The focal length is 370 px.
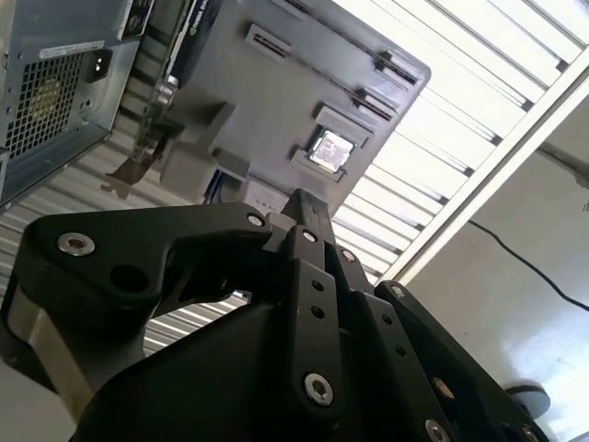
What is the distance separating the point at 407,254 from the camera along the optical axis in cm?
43.2

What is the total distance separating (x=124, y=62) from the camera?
0.315m

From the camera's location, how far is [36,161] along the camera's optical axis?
0.852 ft

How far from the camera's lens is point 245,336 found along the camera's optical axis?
0.075 meters

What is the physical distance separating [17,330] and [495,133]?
39.6cm

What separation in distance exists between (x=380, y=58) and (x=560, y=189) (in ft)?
2.650

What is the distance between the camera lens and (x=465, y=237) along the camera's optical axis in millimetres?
1226

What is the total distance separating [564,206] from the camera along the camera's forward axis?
90.8cm

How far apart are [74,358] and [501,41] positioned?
1.241ft

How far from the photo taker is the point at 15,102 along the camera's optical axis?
187mm

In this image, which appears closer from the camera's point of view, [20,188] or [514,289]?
[20,188]

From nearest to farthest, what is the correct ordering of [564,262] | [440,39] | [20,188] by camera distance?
[20,188], [440,39], [564,262]

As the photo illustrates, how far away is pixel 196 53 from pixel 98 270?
0.245 metres

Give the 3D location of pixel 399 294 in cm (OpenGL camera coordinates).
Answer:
(3.3, -2.3, -11.4)

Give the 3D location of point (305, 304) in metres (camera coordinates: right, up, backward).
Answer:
(0.003, -0.019, -0.082)

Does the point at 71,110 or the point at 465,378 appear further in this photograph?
the point at 71,110

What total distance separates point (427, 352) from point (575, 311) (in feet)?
5.812

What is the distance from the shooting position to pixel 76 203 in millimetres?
401

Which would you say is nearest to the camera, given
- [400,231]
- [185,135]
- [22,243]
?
[22,243]

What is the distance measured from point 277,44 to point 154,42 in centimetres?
11.1

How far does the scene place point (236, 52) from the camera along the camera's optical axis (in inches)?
12.25

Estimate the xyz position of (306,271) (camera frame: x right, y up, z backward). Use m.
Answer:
(0.003, -0.013, -0.095)

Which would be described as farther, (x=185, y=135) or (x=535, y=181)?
(x=535, y=181)
